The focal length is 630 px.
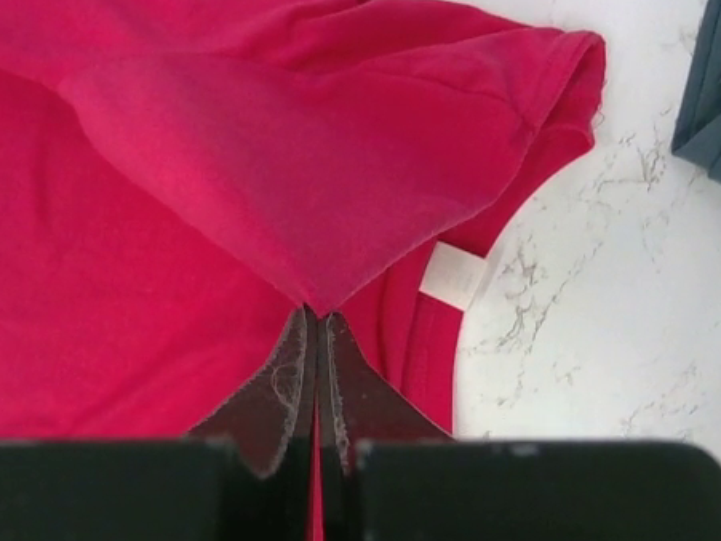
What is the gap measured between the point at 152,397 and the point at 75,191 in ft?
0.352

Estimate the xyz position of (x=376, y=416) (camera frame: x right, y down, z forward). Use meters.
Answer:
(0.002, 0.020, 0.087)

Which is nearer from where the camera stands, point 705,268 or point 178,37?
point 178,37

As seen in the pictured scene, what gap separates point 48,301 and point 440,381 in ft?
0.641

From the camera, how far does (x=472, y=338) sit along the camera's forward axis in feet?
1.025

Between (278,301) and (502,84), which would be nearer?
(502,84)

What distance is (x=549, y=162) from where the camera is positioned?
297 mm

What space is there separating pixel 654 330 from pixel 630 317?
0.014 m

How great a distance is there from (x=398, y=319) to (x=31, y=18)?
22.4cm

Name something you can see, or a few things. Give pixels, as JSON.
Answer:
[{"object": "shirt", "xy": [330, 199]}]

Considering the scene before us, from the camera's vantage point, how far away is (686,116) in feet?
0.999

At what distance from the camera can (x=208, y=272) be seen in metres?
0.301

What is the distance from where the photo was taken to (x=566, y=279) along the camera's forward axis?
31.1 centimetres

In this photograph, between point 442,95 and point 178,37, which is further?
point 178,37

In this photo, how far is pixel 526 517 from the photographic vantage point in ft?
0.107

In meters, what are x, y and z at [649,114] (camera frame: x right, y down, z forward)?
(0.140, -0.076, 0.306)

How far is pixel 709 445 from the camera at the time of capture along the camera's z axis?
1.055 ft

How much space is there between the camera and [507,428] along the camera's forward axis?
31.7 cm
